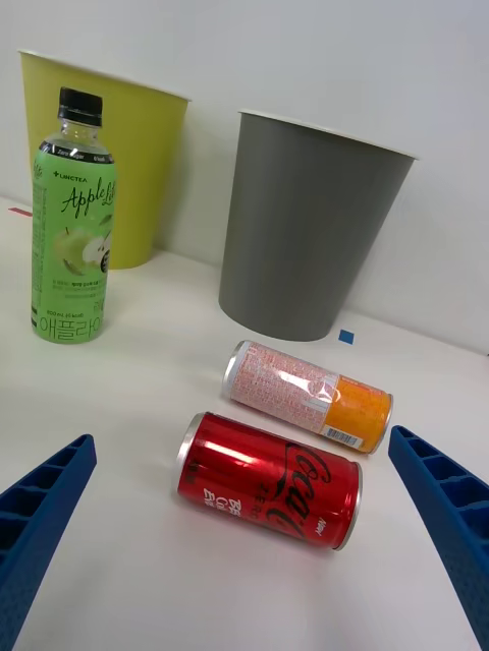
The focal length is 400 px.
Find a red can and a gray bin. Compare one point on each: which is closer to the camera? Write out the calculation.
Red can: at (315, 495), depth ≈ 22.0 cm
Gray bin: at (301, 220), depth ≈ 40.5 cm
Comparison: 22.0 < 40.5
Answer: red can
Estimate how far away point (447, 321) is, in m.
0.59
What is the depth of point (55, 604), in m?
0.18
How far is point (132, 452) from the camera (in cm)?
27.4
